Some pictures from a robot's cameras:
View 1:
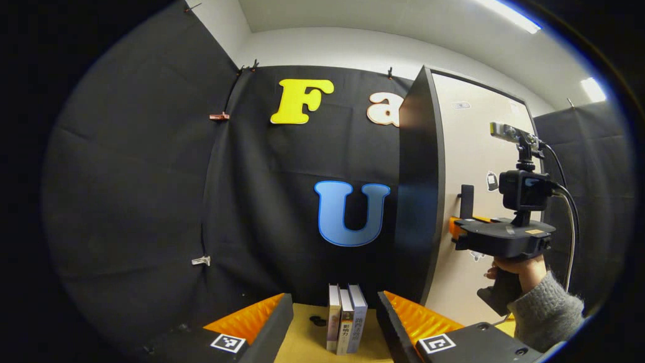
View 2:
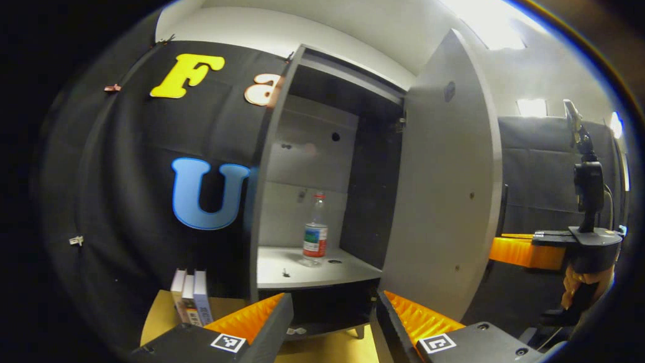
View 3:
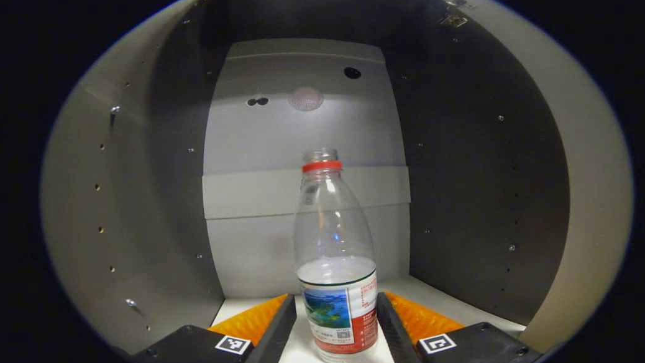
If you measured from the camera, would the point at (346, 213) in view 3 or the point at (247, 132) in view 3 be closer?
The point at (346, 213) in view 3.
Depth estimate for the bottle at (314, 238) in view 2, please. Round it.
About 20in.
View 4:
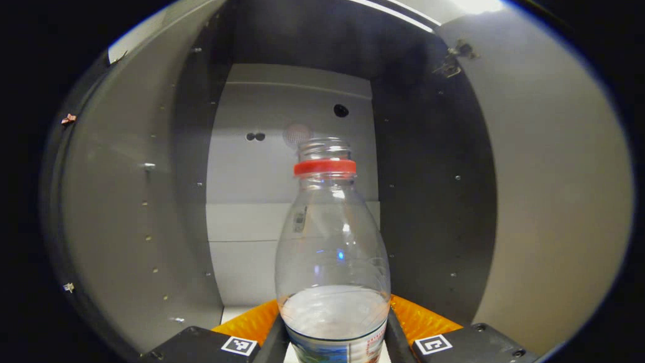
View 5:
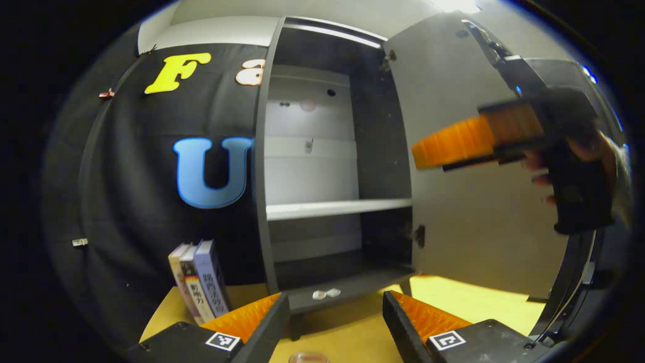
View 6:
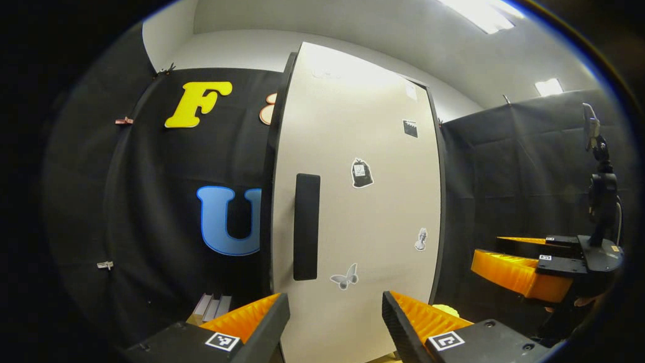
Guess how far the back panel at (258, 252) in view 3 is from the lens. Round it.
About 12in.
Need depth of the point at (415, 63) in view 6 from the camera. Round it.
About 59in.
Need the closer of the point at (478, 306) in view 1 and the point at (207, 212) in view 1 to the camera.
The point at (478, 306) in view 1.
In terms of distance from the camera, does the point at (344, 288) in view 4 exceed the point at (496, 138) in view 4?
No.
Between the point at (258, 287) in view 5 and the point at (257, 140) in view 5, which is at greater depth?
The point at (258, 287) in view 5.
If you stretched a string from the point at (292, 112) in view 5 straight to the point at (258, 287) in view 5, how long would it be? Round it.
About 29in.
